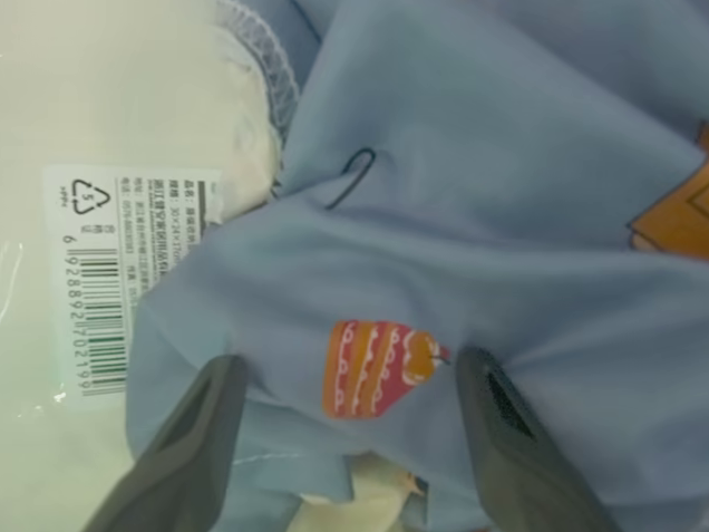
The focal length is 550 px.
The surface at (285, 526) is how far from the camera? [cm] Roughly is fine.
13
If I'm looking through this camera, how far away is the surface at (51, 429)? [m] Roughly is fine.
0.13
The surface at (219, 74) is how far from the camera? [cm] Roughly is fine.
12
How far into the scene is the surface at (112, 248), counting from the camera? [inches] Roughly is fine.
5
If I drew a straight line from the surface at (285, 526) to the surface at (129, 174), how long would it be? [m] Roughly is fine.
0.09
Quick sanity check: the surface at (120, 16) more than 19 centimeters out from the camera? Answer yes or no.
No
